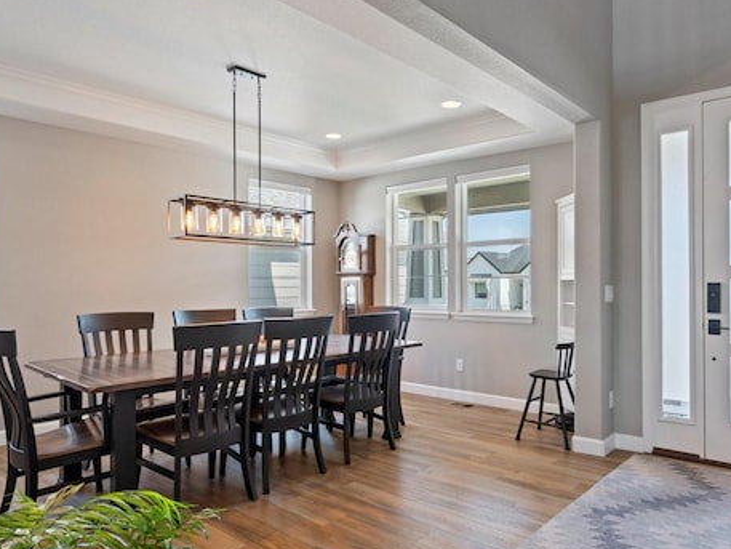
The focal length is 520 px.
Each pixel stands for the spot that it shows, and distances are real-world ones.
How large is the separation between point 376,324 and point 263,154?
9.23 feet

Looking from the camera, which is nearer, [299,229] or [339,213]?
[299,229]

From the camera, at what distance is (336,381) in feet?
14.3

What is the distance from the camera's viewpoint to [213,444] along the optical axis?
3031 mm

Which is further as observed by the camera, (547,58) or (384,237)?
(384,237)

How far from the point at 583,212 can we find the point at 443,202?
220 centimetres

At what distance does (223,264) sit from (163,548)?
502 cm

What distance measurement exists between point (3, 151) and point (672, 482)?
5.46 m

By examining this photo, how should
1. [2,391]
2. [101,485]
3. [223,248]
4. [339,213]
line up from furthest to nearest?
[339,213]
[223,248]
[101,485]
[2,391]

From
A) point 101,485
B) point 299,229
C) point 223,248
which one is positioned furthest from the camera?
point 223,248

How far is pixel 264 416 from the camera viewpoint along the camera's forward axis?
324cm

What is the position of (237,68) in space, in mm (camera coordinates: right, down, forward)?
(-914, -1496, 3886)

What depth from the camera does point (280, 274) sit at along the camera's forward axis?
20.7ft

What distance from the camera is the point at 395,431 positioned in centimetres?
421

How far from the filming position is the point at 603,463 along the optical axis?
3.49 m

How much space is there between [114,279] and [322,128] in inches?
94.9

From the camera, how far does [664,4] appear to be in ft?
11.8

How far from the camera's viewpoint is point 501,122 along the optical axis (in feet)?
15.5

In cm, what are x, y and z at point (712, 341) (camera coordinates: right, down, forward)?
(236, 46, 334)

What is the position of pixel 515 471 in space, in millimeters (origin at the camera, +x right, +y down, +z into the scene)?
(1006, 1312, 3398)

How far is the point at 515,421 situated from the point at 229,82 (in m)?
3.74

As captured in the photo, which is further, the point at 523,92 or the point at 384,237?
the point at 384,237

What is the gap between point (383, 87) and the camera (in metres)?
4.19
